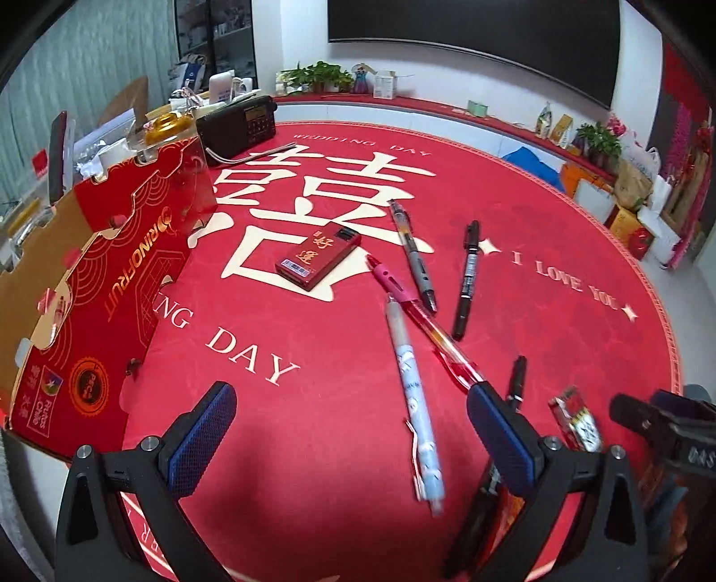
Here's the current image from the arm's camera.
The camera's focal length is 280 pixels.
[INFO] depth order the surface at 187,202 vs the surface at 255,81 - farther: The surface at 255,81
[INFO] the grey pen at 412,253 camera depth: 205 millimetres
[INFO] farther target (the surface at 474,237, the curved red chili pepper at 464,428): Not found
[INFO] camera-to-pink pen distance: 171 millimetres
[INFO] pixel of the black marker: 466,278
